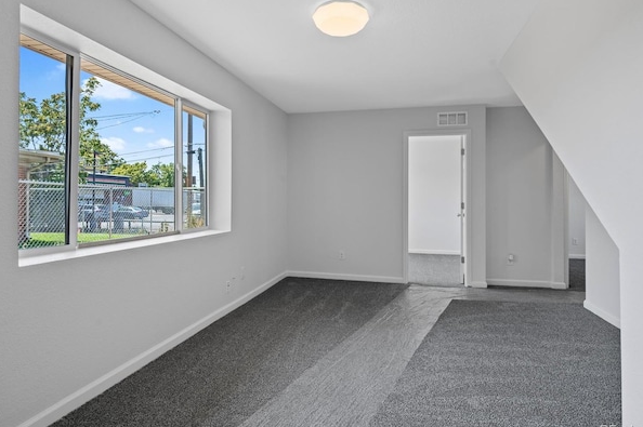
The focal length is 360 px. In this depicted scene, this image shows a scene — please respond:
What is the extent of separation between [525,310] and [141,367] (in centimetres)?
361

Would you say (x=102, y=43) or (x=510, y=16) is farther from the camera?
(x=510, y=16)

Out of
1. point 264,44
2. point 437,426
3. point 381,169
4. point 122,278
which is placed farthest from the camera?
point 381,169

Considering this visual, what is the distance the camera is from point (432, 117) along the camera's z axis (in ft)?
16.1

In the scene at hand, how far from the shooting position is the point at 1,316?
1.62 m

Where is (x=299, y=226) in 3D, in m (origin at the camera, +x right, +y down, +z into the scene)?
(-0.33, 0.19, 5.41)

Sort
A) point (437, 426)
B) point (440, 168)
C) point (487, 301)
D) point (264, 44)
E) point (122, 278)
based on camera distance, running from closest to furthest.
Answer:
point (437, 426) → point (122, 278) → point (264, 44) → point (487, 301) → point (440, 168)

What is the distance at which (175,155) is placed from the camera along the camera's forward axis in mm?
3210

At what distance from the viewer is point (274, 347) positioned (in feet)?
9.33

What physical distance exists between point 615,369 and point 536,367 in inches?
20.2

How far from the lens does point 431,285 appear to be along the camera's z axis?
16.0ft

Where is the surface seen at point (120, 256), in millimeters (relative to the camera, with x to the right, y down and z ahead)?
(-1292, 278, 2317)

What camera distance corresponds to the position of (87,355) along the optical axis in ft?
6.81

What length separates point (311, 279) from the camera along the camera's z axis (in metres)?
5.21

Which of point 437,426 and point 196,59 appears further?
point 196,59

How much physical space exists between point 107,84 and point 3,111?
99 cm

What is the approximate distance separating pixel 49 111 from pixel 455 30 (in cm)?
280

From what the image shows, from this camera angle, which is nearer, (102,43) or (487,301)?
(102,43)

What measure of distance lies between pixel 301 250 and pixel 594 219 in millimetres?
3611

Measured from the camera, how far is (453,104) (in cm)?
476

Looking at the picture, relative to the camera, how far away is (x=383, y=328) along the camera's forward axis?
130 inches

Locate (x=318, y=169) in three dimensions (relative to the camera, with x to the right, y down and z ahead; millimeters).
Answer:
(-39, -661, 5316)

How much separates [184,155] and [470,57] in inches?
110
